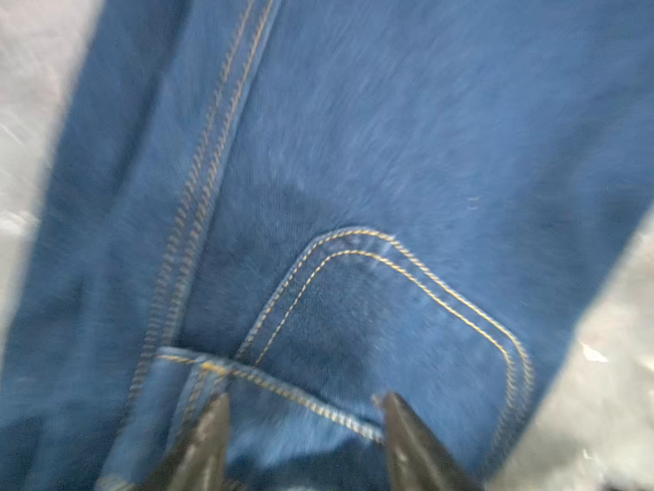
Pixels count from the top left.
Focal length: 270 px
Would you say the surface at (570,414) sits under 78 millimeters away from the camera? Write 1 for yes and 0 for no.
0
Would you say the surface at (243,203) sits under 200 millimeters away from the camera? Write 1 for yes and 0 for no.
1
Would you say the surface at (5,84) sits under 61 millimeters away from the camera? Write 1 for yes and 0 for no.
0
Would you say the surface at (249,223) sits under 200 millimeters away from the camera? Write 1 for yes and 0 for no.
1
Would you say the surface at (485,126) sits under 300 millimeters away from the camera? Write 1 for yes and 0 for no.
1
